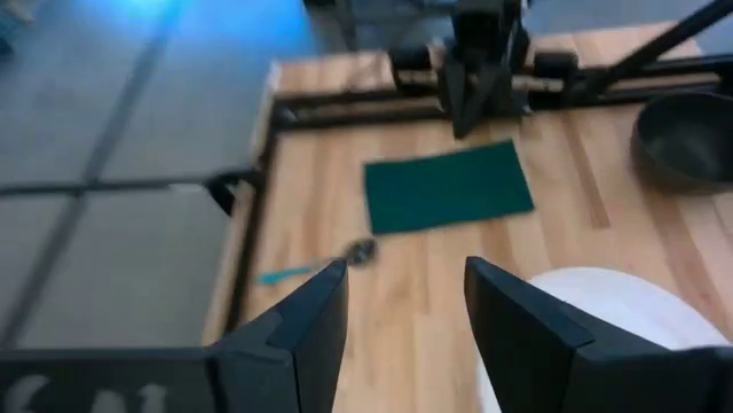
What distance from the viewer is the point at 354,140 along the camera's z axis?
0.629m

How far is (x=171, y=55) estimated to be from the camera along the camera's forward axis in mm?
2419

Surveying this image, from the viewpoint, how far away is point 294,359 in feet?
0.190

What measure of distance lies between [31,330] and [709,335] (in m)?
2.104

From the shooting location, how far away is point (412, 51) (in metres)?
0.399

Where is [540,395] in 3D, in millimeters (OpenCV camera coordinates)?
(31, 34, 68)

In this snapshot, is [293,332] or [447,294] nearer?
[293,332]

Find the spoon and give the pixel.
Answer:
[315,266]

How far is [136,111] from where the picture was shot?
2163 mm

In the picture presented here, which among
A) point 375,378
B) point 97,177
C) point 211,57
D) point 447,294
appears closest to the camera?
point 375,378

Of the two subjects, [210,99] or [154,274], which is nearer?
[154,274]

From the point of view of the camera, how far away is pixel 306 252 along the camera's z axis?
1.744 feet

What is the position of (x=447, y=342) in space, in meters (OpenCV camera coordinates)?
(0.092, 0.157, 0.442)

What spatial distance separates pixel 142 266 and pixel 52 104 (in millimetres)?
1561

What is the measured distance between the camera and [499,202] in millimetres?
519

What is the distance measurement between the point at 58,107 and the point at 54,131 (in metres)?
0.233

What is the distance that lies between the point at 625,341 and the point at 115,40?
339.4 centimetres

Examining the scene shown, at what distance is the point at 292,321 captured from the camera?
68mm
